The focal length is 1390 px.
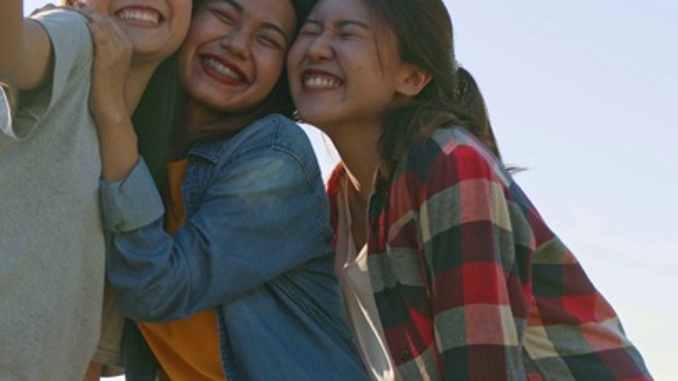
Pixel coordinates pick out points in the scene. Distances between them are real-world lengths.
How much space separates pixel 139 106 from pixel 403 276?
99cm

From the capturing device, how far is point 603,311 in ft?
14.5

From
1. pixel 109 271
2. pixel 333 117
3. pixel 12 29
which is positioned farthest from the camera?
pixel 333 117

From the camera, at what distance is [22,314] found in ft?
11.5

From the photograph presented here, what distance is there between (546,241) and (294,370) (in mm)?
870

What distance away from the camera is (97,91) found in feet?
12.5

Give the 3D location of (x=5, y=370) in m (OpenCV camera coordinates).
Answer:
(-0.84, 0.45, 3.47)

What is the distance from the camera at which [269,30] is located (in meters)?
4.72

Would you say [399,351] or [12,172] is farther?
[399,351]

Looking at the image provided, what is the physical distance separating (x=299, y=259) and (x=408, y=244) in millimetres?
340

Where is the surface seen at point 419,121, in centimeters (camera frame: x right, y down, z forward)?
(26, -22, 444)

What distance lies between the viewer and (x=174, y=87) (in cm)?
445

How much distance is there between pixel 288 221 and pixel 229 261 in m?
0.29

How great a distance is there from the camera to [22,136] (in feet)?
11.6

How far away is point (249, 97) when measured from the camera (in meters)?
4.65

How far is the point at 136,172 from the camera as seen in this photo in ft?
12.6

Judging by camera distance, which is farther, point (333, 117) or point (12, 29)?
point (333, 117)

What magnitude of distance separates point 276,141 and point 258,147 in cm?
7

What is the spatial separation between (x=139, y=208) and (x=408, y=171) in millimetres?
898

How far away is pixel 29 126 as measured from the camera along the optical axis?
3527mm

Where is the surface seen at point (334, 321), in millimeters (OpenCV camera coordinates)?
(-14, 413, 4408)

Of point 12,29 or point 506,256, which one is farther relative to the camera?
point 506,256

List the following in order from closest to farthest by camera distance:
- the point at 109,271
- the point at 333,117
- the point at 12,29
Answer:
the point at 12,29
the point at 109,271
the point at 333,117
